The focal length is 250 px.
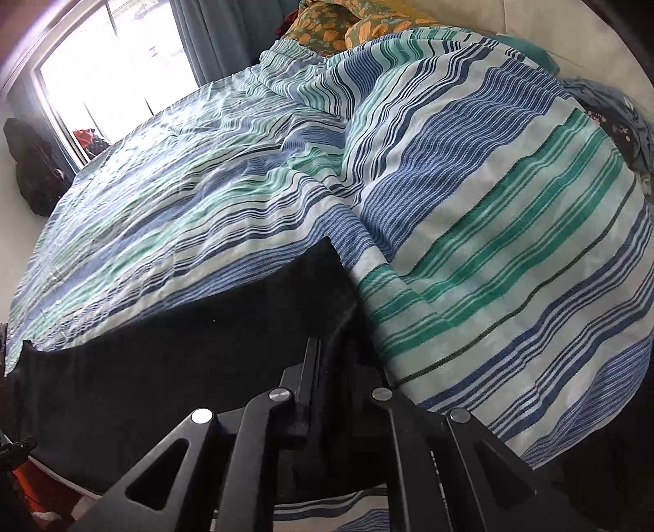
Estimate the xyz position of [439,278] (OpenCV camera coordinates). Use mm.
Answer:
(67, -1, 146)

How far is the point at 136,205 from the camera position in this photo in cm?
37.4

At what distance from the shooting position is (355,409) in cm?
7.5

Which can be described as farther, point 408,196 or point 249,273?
point 249,273

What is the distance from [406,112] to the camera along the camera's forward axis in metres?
0.160

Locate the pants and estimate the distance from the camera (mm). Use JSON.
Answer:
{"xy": [171, 360], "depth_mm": 145}

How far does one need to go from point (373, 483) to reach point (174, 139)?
2.978 feet

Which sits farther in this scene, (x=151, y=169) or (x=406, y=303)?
(x=151, y=169)

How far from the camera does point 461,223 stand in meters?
0.132

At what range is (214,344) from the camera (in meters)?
0.146

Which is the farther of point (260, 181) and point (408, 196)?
point (260, 181)

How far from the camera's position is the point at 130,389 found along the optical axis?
5.46 inches

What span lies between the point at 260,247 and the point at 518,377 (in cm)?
20.7

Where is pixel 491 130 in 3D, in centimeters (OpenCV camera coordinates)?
(10.4, -9.7, 11.6)

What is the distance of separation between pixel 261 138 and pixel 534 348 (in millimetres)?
455

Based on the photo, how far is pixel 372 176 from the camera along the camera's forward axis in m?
0.204

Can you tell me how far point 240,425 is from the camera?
62 millimetres

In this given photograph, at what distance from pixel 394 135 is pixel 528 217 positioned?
0.398 feet
